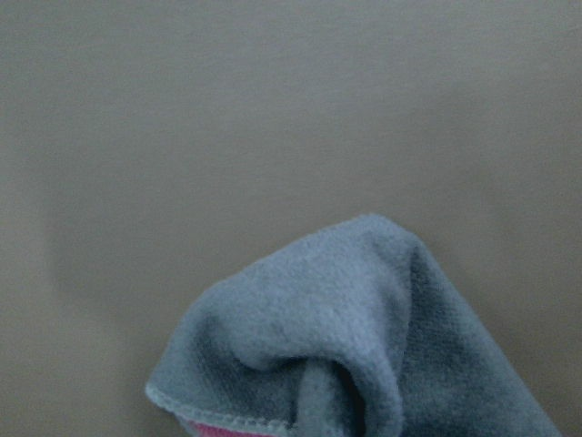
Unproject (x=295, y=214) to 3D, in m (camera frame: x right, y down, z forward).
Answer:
(0.001, -0.001, 0.170)

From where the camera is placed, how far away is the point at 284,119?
16.5 centimetres

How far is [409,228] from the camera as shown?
0.170 metres

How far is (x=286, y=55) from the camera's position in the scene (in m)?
0.162

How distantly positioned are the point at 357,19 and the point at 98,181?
0.121 m

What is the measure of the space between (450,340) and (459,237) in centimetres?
4.1

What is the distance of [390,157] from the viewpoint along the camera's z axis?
16.6 centimetres

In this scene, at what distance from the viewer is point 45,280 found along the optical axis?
179 millimetres

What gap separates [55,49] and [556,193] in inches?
8.11

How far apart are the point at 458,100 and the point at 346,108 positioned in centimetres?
4.4

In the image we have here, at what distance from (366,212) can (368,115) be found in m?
0.038

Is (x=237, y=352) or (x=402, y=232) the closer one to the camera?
(x=237, y=352)

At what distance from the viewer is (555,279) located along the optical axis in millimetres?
176

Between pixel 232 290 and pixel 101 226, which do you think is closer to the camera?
pixel 232 290

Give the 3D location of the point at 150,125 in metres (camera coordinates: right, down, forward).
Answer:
(-0.056, -0.036, 0.166)

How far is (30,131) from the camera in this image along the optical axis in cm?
16.8

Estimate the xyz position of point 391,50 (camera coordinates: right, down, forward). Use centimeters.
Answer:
(3.8, -6.4, 16.1)

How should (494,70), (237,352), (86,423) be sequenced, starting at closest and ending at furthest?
1. (237,352)
2. (494,70)
3. (86,423)

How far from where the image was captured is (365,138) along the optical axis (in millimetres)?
165

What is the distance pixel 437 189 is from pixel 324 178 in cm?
4.6

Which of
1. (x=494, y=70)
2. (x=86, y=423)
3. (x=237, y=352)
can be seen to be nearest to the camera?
(x=237, y=352)

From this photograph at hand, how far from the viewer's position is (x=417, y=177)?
16.7cm
